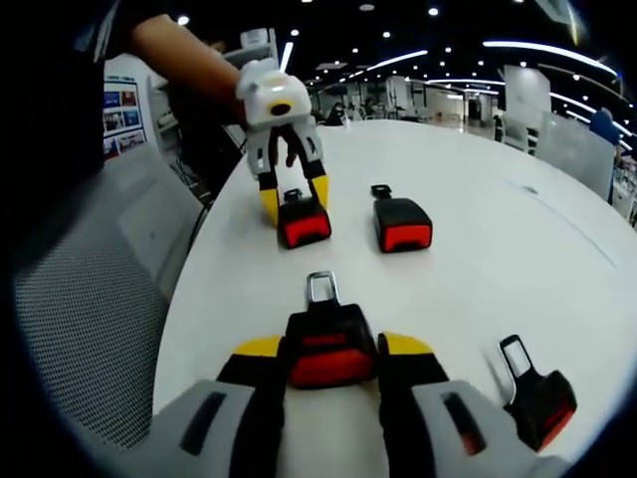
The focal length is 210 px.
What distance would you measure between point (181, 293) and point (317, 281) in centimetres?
14.8

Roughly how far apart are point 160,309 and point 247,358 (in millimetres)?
181

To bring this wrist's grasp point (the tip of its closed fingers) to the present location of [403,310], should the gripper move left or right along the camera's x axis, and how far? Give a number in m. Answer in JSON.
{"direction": "right", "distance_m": 0.052}

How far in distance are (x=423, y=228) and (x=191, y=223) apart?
348mm

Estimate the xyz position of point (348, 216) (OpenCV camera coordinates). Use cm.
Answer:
(2.8, -3.3, 25.4)

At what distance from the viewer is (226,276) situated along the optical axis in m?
0.195

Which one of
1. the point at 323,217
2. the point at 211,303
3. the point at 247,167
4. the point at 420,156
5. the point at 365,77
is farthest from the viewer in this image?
the point at 365,77

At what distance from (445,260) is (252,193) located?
34.5 centimetres

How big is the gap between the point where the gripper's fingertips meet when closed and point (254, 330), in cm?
6.0

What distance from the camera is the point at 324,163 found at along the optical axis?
468 millimetres

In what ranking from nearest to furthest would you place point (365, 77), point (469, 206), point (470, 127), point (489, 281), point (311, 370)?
point (311, 370)
point (489, 281)
point (469, 206)
point (470, 127)
point (365, 77)

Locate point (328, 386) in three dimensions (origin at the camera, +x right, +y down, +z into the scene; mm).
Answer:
(2, 82, 100)

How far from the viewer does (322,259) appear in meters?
0.197

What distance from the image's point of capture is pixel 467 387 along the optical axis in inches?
1.83

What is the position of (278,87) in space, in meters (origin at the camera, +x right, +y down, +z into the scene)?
(-0.050, -0.164, 0.171)

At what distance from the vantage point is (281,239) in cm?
23.4

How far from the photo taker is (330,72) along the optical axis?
461.2cm

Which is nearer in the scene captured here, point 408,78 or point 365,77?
point 408,78

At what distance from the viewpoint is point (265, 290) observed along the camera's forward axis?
174mm

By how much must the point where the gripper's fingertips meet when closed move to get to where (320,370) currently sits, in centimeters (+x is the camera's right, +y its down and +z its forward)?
(-0.6, 0.4, -3.1)

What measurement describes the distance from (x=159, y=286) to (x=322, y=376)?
0.222 metres

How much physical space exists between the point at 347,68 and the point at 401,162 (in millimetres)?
6330

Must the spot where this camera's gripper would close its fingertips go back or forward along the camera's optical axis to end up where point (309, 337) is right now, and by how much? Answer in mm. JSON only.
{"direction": "back", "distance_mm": 19}

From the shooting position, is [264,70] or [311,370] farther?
[264,70]

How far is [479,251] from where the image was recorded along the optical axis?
17.0 centimetres

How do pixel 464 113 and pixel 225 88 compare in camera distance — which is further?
pixel 464 113

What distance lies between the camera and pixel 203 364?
11.7 centimetres
